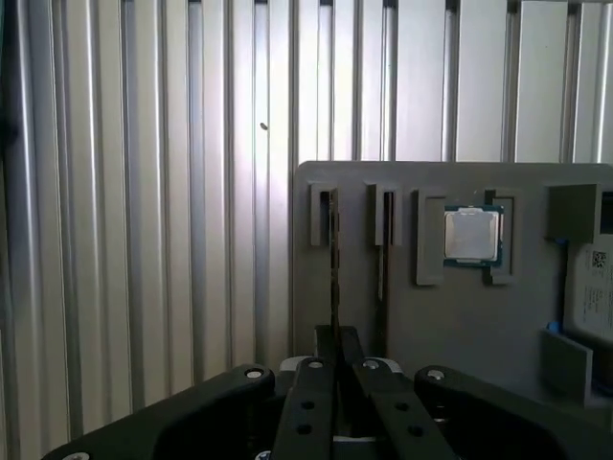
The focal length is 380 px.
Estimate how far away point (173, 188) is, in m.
0.234
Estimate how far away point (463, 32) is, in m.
0.234
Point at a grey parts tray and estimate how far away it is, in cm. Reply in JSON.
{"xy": [475, 321], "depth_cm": 24.1}
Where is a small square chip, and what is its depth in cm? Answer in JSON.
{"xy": [473, 227], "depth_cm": 22.7}
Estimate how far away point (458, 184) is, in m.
0.233
